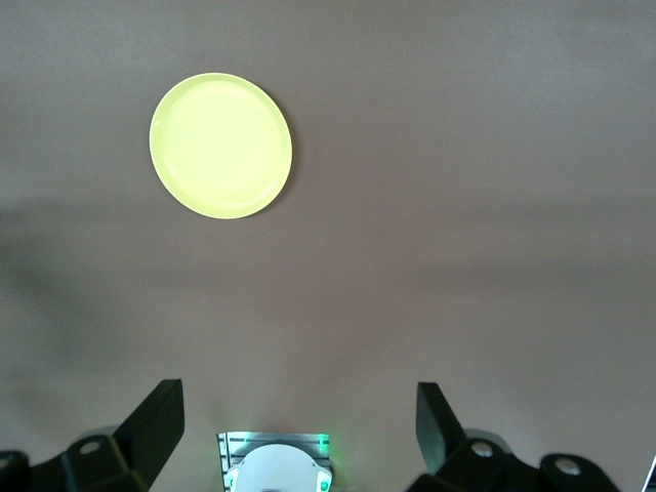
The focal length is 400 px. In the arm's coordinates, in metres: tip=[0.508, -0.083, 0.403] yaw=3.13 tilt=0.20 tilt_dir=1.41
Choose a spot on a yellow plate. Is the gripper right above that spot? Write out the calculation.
Yellow plate: at (219, 132)
Where the gripper would land: (327, 200)
Offset right in the image ~ -0.141 m
Offset up in the image ~ 0.094 m
Image right, in the arm's axes = (cos(yaw), sin(yaw)) = (cos(3.13), sin(3.13)) = (-1.000, 0.012)
Image up, in the arm's axes = (-sin(yaw), cos(yaw)) = (-0.012, -1.000)
Move = offset right * image right + offset up * image up = -0.141 * (-1.000, 0.012) + 0.094 * (-0.012, -1.000) = (0.140, -0.096) m
New position = tip + move = (0.508, -0.083) + (0.140, -0.096) = (0.648, -0.179) m
Distance to move = sqrt(0.140**2 + (-0.096)**2) = 0.170 m
Lined up (within 0.02 m)? 0.170 >= 0.02, so no
